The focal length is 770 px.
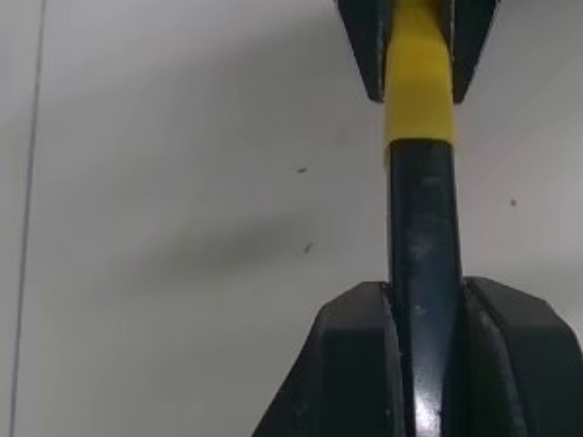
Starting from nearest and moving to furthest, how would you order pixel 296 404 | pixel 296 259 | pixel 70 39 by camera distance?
pixel 296 404 → pixel 296 259 → pixel 70 39

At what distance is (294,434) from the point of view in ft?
0.229

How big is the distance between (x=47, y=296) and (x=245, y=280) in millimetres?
73

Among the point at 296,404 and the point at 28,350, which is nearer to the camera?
the point at 296,404

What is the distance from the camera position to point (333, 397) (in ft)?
0.230

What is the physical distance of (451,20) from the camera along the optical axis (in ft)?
0.375

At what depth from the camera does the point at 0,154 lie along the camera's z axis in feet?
0.967

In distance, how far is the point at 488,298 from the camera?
0.283 feet

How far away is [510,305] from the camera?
0.083 metres

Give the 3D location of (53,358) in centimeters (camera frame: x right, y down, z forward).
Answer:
(-7.3, 4.3, 24.2)

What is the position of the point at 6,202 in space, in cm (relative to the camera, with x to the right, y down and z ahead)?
(-10.1, -0.5, 28.2)

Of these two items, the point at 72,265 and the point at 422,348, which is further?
the point at 72,265

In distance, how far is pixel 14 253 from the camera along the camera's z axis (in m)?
0.269

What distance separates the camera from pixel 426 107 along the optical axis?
0.108m

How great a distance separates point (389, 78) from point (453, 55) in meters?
0.011

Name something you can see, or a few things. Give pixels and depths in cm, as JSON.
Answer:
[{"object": "marker", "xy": [422, 245], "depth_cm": 9.6}]
